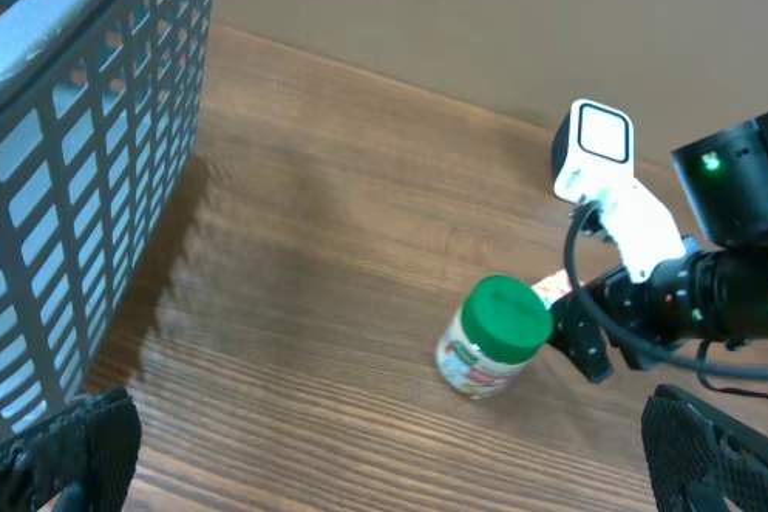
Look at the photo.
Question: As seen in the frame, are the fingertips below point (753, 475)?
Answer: no

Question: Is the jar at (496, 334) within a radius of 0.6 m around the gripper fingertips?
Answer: yes

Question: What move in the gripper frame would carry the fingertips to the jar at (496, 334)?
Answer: 0.072 m right, 0.150 m down and 0.219 m forward

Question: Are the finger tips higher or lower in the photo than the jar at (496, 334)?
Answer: lower

